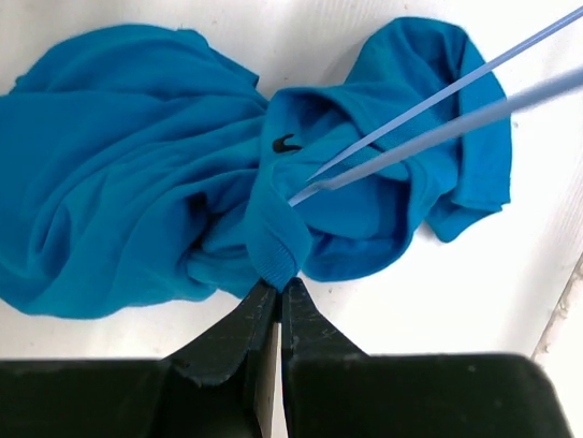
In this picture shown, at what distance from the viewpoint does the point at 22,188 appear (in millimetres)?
272

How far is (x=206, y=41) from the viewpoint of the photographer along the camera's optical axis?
301mm

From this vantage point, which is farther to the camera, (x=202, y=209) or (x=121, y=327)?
(x=121, y=327)

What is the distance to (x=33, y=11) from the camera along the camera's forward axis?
293 millimetres

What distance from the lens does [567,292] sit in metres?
0.387

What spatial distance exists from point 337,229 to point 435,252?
0.169m

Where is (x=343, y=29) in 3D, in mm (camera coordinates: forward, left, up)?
(320, -39, 142)

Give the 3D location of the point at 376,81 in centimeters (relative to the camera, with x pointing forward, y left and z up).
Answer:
(28.7, -5.7, 9.3)

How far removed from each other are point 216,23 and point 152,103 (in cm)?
8.4

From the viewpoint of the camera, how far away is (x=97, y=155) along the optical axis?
0.268 meters

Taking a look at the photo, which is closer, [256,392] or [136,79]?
[256,392]

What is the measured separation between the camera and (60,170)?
0.270 metres

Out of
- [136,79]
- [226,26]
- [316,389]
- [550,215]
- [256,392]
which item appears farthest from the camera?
[550,215]

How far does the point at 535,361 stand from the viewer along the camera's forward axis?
396 millimetres

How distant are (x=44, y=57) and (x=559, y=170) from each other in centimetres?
40.7

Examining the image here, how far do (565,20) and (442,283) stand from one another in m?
0.231

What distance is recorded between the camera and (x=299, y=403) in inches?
1.25

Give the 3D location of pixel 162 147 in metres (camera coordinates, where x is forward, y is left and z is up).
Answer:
(0.264, 0.080, 0.044)

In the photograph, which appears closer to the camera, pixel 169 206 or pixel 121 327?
pixel 169 206

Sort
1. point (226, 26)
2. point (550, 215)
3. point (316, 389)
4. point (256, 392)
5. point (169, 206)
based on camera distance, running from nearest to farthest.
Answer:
point (316, 389) < point (256, 392) < point (169, 206) < point (226, 26) < point (550, 215)

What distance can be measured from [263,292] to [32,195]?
0.220m

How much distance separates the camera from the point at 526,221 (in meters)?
0.369

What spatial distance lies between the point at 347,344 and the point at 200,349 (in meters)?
0.029
